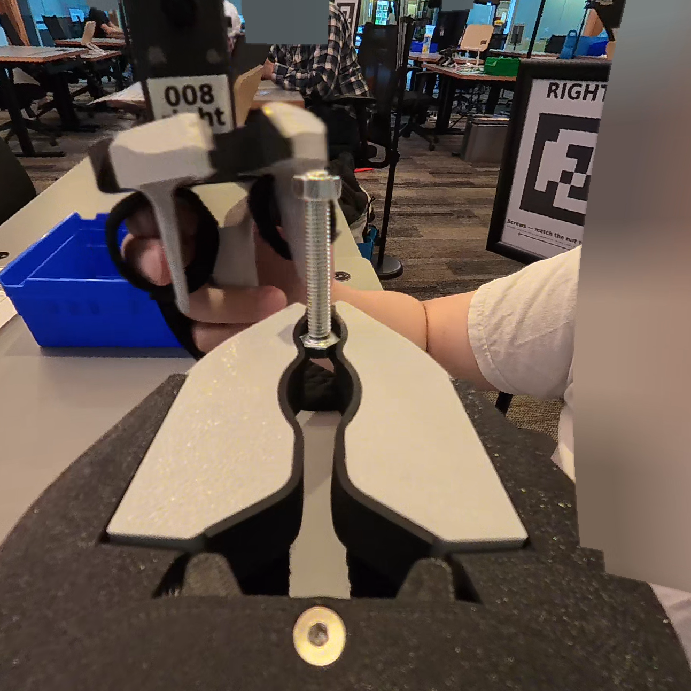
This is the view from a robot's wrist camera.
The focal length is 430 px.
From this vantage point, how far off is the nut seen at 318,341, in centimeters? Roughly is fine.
The camera is separated from the nut seen at 318,341 by 11 centimeters.
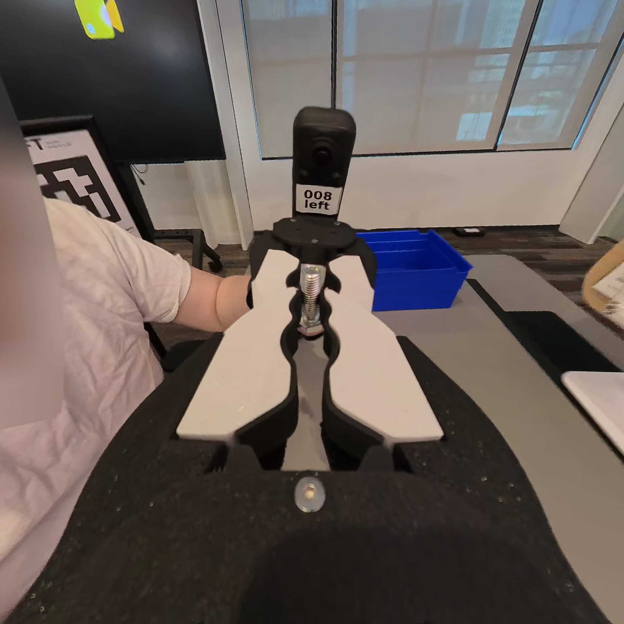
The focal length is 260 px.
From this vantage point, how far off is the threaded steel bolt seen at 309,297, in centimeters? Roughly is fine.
The camera is separated from the threaded steel bolt seen at 309,297 by 13 centimeters.
